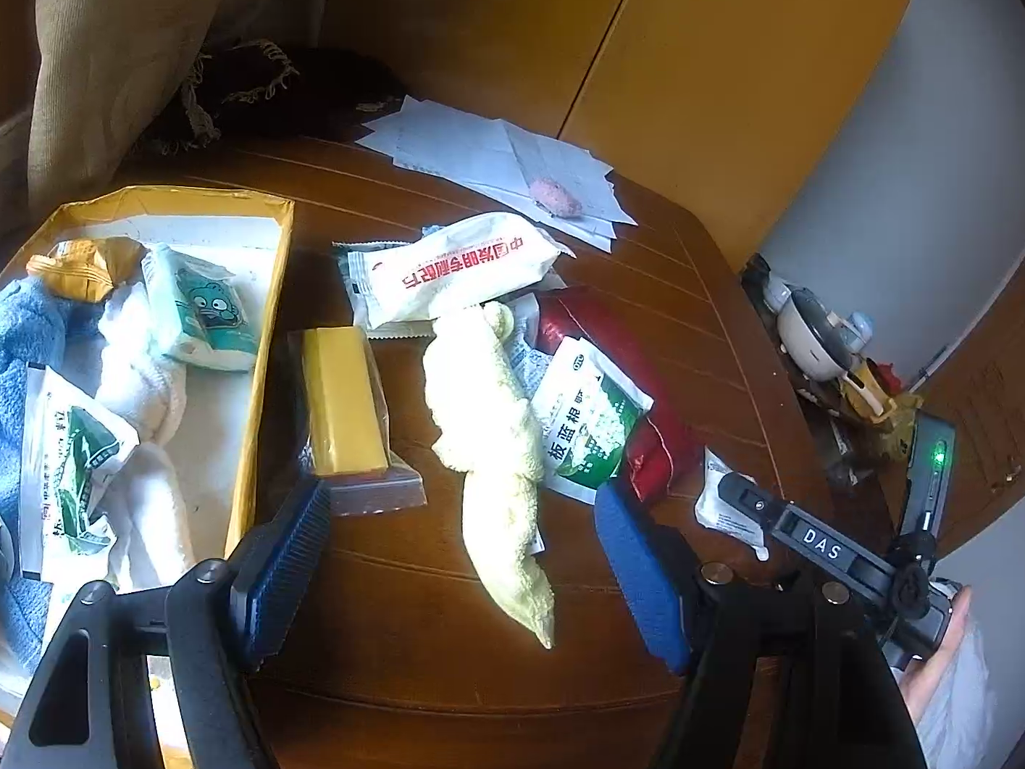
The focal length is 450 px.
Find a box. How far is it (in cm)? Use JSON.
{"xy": [268, 326], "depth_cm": 18.4}
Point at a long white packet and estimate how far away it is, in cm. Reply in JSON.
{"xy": [463, 268], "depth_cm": 25.4}
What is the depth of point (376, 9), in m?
0.48
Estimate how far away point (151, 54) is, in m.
0.22
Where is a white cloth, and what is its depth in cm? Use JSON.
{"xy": [141, 370], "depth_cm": 14.8}
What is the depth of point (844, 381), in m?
0.97
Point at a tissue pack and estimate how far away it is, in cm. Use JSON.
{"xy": [203, 312], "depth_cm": 19.4}
